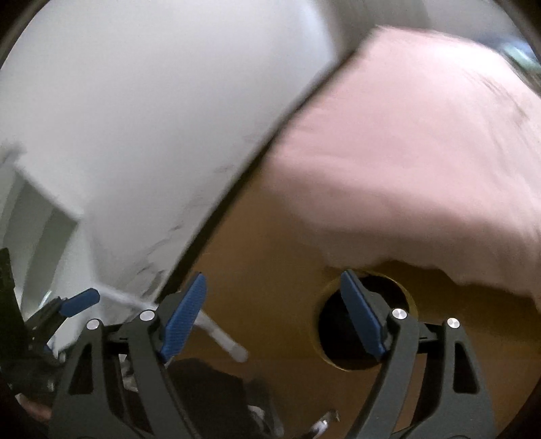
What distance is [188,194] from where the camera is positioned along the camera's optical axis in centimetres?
93.3

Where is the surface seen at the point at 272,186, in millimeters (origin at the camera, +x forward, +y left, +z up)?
(542, -7, 86)

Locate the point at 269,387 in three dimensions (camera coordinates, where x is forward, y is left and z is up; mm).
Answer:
(564, -2, -604)

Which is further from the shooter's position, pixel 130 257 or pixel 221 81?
pixel 221 81

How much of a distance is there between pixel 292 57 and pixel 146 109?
3.714 ft

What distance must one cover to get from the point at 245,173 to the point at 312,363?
3.335 feet

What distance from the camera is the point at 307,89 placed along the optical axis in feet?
4.62

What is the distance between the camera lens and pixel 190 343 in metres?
0.78

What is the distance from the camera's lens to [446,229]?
26.6cm

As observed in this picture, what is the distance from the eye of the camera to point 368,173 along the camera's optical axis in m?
0.40

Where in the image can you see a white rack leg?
(219,334)

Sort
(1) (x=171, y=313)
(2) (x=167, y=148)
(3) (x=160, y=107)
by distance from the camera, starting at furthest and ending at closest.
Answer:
(2) (x=167, y=148), (3) (x=160, y=107), (1) (x=171, y=313)

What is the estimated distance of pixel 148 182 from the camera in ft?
2.49

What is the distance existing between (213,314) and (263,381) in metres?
0.37

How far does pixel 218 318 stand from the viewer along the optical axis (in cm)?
80.6

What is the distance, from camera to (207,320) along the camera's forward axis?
78.7 centimetres

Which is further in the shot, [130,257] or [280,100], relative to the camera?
[280,100]

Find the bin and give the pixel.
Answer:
(410, 304)

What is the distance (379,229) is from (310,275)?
446mm
